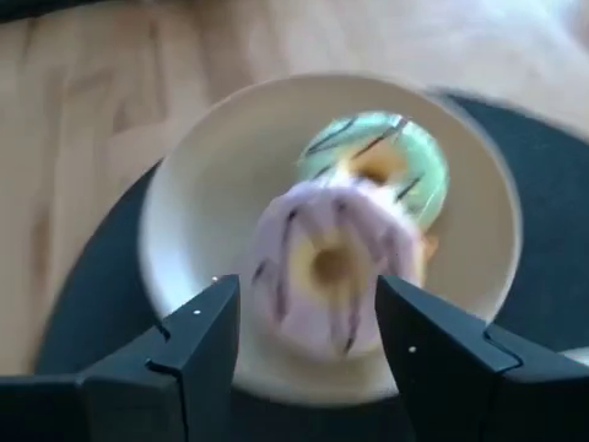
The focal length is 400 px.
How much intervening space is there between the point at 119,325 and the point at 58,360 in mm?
37

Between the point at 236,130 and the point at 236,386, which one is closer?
the point at 236,386

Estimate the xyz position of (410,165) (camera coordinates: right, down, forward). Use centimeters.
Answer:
(6.2, -3.0, 21.6)

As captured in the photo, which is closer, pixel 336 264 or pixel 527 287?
pixel 336 264

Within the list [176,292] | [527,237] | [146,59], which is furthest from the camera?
[146,59]

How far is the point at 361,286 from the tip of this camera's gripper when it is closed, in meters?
0.07

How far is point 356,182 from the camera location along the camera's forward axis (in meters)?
0.18

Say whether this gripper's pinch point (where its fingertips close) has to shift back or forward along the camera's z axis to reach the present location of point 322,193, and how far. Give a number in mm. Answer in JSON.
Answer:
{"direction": "forward", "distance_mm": 73}

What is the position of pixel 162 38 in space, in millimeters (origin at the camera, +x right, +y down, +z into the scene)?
(-117, -162, 348)

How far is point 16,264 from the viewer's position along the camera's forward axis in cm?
24.7

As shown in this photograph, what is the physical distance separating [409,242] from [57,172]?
252 mm

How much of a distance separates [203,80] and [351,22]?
134mm

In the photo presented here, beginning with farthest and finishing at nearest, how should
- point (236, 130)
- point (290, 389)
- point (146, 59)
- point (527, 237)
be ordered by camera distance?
point (146, 59) → point (236, 130) → point (527, 237) → point (290, 389)

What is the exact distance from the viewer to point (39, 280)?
241 mm

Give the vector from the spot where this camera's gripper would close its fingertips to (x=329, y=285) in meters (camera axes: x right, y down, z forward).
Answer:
(0.010, 0.010, 0.072)

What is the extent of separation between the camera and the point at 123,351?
6.4 cm

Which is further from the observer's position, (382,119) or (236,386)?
(382,119)

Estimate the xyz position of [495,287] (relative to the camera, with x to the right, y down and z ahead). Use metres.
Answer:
(0.093, 0.031, 0.188)

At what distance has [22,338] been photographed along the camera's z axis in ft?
0.73

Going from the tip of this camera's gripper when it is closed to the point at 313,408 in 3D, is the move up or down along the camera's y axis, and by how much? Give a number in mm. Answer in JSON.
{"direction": "down", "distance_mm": 73}

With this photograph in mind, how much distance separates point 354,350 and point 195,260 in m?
0.10

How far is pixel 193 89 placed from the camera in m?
0.31

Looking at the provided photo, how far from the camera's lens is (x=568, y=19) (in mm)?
319

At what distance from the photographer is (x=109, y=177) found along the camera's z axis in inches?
10.86

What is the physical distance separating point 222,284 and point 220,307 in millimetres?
16

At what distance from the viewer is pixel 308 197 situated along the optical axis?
0.604ft
